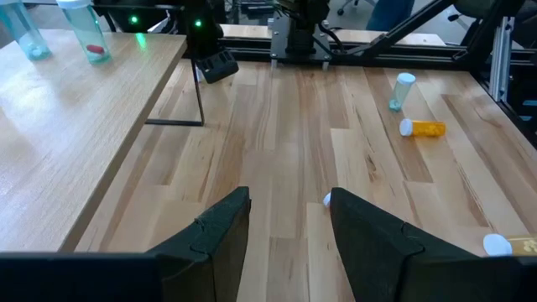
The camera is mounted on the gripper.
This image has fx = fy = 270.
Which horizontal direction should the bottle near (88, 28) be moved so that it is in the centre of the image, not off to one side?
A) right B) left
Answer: A
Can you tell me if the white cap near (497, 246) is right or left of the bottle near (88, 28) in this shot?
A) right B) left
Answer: A
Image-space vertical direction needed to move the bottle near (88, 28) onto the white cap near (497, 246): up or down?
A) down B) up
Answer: A
